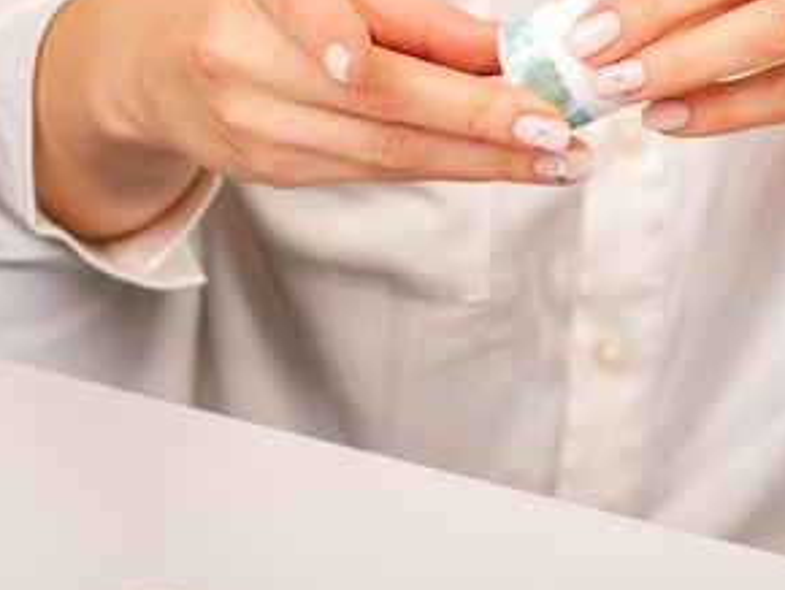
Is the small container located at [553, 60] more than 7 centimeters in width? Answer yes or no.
no
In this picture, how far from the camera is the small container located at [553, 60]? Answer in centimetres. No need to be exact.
87 centimeters
